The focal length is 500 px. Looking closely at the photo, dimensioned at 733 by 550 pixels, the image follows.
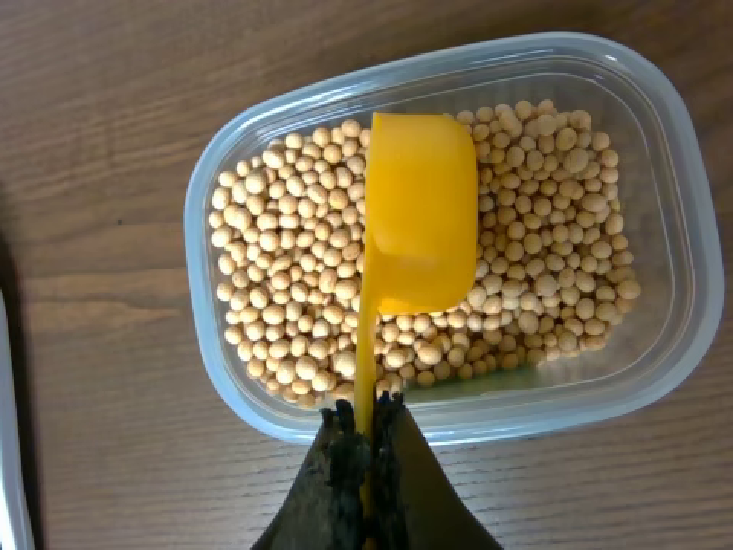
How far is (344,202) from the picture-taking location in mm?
170

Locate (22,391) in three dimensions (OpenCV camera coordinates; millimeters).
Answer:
(-190, 65, 267)

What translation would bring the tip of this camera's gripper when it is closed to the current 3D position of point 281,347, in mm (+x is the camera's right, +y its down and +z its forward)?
(-26, -10, 72)

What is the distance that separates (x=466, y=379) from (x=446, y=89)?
9.7 cm

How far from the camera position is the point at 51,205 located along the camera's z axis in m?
0.268

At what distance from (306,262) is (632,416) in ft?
0.488

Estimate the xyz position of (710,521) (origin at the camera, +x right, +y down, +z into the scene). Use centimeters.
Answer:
(13.6, 9.7, 19.8)

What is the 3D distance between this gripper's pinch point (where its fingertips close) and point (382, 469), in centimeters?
2.2

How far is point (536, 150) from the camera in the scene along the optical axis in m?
0.172

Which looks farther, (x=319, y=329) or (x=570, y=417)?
(x=319, y=329)

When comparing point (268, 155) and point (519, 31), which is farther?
point (519, 31)

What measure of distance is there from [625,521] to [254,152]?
206 millimetres

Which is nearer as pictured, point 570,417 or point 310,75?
point 570,417

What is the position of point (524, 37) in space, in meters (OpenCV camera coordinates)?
(0.048, -0.073, 0.152)

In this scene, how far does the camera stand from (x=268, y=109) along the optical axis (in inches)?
6.42

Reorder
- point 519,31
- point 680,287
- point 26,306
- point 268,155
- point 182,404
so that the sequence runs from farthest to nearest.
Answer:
1. point 26,306
2. point 182,404
3. point 519,31
4. point 268,155
5. point 680,287

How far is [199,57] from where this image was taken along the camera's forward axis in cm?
25.3

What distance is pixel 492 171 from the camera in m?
0.176

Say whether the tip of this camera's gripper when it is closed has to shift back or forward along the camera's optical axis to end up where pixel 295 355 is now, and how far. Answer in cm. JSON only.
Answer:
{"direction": "forward", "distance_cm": 7.3}

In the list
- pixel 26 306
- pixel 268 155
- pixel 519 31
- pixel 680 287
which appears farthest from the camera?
pixel 26 306

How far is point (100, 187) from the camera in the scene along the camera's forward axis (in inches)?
10.31

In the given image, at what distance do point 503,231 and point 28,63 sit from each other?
0.282 metres

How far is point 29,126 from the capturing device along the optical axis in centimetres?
27.3

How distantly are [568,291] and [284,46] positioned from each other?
177mm

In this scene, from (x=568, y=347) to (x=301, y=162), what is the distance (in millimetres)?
111

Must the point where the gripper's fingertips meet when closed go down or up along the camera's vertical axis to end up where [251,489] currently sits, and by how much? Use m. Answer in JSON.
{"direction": "down", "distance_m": 0.069}

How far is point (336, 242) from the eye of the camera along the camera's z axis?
0.556ft
